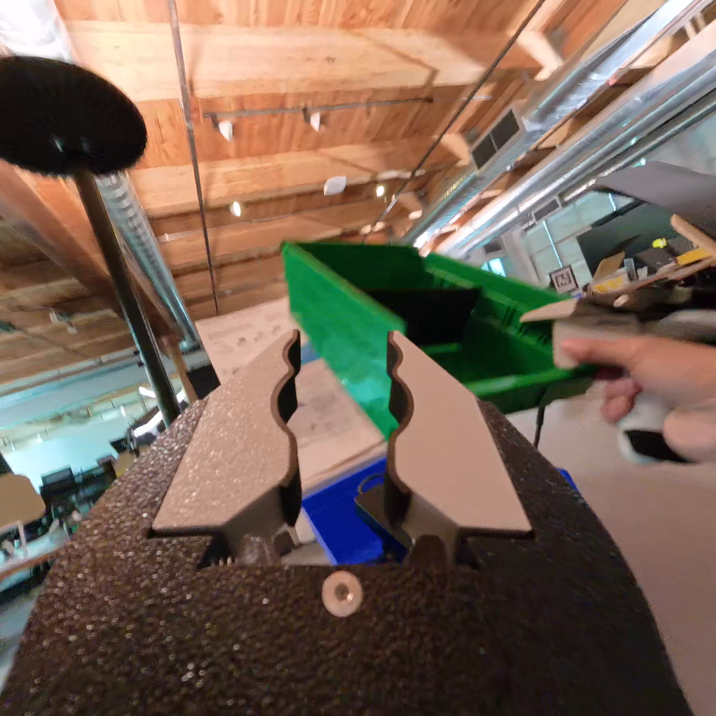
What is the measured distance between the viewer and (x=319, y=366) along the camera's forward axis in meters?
0.68

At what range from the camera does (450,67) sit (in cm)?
294.7

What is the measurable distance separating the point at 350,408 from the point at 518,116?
13.315 ft

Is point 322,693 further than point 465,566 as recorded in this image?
No

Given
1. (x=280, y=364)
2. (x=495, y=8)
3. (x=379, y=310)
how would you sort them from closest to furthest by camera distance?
(x=280, y=364) → (x=379, y=310) → (x=495, y=8)

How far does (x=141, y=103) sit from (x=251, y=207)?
1.87 meters

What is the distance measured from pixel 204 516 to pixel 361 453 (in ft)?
1.75

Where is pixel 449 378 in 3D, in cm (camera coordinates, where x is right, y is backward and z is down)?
(2.8, -10.5, 0.7)

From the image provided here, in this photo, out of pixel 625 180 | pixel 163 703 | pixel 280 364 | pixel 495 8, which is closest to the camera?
pixel 163 703

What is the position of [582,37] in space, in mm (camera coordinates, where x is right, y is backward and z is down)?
(2165, -3396, -3096)

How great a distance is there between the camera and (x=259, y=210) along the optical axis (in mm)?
4479

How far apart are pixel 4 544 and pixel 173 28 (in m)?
2.75

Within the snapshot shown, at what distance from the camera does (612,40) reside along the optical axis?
9.117ft

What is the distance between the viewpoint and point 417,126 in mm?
4145

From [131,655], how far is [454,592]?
0.05 metres

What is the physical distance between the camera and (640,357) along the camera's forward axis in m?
0.23

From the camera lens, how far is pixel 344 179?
380.8cm

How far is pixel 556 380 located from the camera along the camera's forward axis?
266 mm

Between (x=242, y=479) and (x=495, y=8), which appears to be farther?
(x=495, y=8)

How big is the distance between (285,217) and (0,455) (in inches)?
168.87

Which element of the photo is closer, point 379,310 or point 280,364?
point 280,364

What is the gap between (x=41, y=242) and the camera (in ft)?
7.94

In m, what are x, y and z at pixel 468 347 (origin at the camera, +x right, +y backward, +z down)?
(0.133, -0.410, -0.011)
